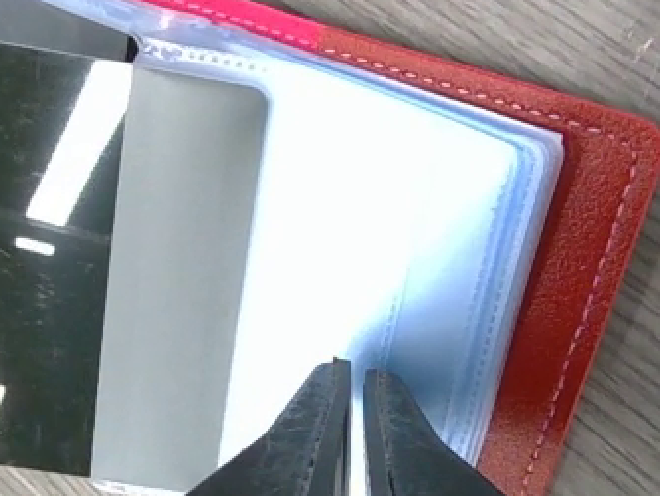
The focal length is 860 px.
farther object (the point at (155, 298) | the red card holder near (593, 209)):
the point at (155, 298)
Euclidean distance the paler grey card near (187, 288) to the point at (458, 320):
5.0 cm
distance camera to the point at (308, 92):
14.6 cm
the paler grey card near (187, 288) depth (from camera):
15.7 cm
distance from camera to the dark grey card near (28, 268):
15.6 cm
measured depth of the point at (458, 320):
14.1 cm
